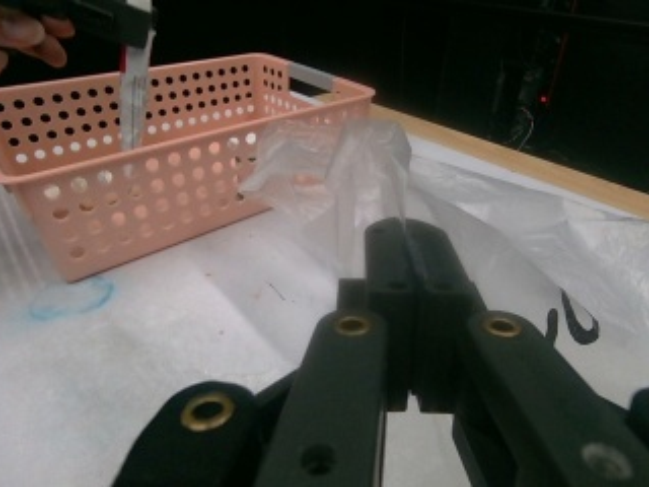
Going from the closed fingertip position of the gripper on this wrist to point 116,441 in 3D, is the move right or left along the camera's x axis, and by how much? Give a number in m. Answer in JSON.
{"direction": "left", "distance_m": 0.117}

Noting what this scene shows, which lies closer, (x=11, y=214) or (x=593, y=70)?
(x=11, y=214)

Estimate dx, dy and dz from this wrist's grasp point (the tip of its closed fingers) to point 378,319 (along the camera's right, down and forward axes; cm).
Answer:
(-1.0, 0.4, -3.7)

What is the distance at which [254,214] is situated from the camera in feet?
1.236

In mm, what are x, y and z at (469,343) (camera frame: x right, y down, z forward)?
(23, 16, 69)

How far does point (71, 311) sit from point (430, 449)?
0.232m

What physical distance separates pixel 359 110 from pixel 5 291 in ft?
0.972

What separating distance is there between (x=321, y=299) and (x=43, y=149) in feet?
1.076

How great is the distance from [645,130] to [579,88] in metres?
0.331

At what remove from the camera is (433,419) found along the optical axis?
21.1cm

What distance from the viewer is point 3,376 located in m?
0.250

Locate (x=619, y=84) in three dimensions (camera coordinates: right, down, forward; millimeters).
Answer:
(1061, -573, 1481)

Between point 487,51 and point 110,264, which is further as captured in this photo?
point 487,51

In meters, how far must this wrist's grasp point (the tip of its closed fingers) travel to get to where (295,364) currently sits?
0.152

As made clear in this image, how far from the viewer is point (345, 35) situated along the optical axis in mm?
1354

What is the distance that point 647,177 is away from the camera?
4.715 feet

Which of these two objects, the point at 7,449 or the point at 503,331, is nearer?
the point at 503,331

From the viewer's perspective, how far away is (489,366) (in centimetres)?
6.2

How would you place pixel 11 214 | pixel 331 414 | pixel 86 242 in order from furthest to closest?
pixel 11 214, pixel 86 242, pixel 331 414

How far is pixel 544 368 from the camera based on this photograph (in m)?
0.060

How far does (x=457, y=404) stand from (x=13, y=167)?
476 millimetres

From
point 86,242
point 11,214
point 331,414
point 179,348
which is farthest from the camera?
point 11,214

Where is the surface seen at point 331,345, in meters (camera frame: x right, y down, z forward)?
(0.001, 0.016, 0.068)

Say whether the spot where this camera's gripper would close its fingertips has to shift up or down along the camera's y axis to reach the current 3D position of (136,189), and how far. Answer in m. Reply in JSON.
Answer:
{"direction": "up", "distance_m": 0.045}

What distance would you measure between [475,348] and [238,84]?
0.525 metres

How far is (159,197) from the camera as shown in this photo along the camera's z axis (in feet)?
1.039

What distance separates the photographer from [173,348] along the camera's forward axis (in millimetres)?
262
